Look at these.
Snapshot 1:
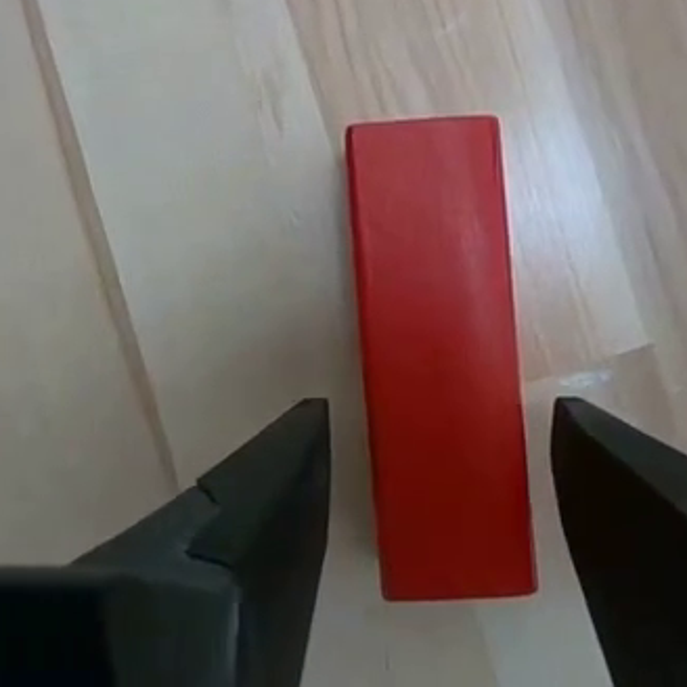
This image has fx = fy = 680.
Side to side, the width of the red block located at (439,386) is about 0.024m.
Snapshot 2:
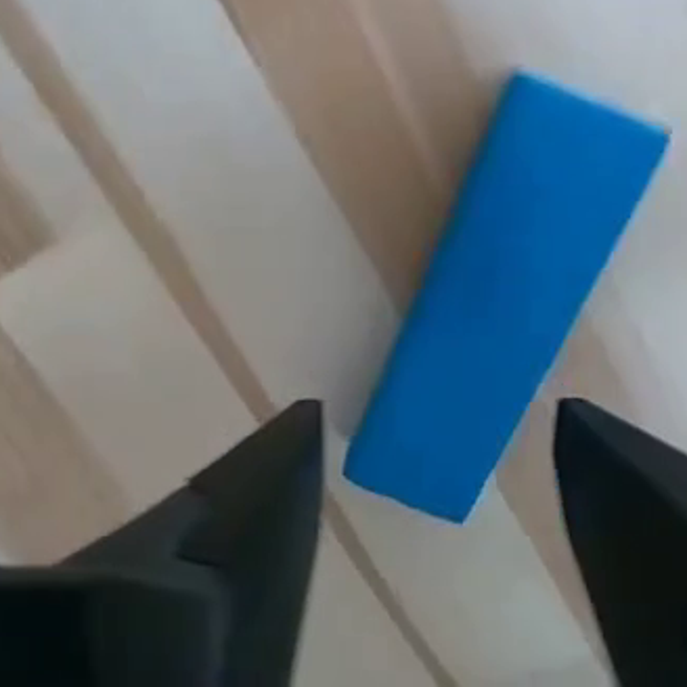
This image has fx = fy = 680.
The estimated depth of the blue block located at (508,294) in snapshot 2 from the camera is 0.127m.
